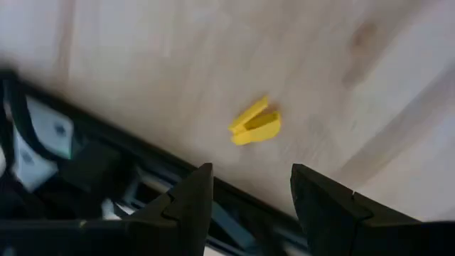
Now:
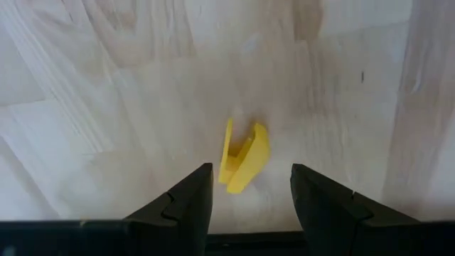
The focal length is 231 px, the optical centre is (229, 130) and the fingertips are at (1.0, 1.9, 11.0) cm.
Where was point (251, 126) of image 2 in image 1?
[273, 109]
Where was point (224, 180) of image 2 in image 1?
[235, 130]
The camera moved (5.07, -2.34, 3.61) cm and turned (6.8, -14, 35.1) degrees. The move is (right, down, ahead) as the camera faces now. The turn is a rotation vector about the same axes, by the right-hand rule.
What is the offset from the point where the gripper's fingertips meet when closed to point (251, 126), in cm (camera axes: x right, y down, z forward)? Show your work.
Match in image 1: (273, 109)
Lens distortion: small
Without the rotation = (273, 109) rotated by (-6.8, 14, -35.1) degrees = (317, 94)
Parallax in x = 317 - 251 = 66 px
Pixels from centre = 317 - 229 = 88 px
Depth = (focal length * move right - pixels from centre * move ahead) / parallax = (231 * 5.07 - 88 * 3.61) / 66 = (1171.17 - 317.68) / 66 = 853.49 / 66 = 12.9 cm
Right of the camera = (x - centre x) * depth / focal length = (251 - 229) * 12.9 / 231 = 1.2 cm
Down from the camera = (y - centre y) * depth / focal length = (126 - 130) * 12.9 / 231 = -0.2 cm
Offset = (right, down, depth) - fingertips = (1.2, -0.2, 12.9) - (1.0, 1.9, 11.0) = (0.2, -2.1, 1.9) cm
Is that point where the fingertips would close? no
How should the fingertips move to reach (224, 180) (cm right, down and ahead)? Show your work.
Match in image 1: (235, 130)
Lens distortion: small
Without the rotation = (235, 130) rotated by (-6.8, 14, -35.1) degrees = (297, 135)
Parallax in x = 297 - 224 = 73 px
Pixels from centre = 297 - 229 = 68 px
Depth = (focal length * move right - pixels from centre * move ahead) / parallax = (231 * 5.07 - 68 * 3.61) / 73 = (1171.17 - 245.48) / 73 = 925.69 / 73 = 12.7 cm
Right of the camera = (x - centre x) * depth / focal length = (224 - 229) * 12.7 / 231 = -0.3 cm
Down from the camera = (y - centre y) * depth / focal length = (180 - 130) * 12.7 / 231 = 2.7 cm
Offset = (right, down, depth) - fingertips = (-0.3, 2.7, 12.7) - (1.0, 1.9, 11.0) = (-1.3, 0.8, 1.7) cm
Is that point where the fingertips would close? maybe
